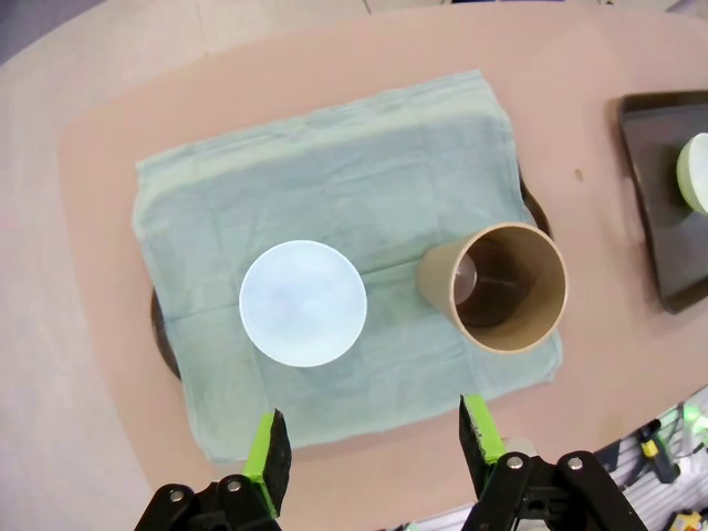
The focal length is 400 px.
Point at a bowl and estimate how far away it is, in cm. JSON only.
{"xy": [303, 293], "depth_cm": 37.2}
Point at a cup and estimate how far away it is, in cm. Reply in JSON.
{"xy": [478, 281], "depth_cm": 40.4}
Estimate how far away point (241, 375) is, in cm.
39.0
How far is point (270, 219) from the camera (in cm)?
38.0
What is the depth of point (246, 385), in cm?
39.0
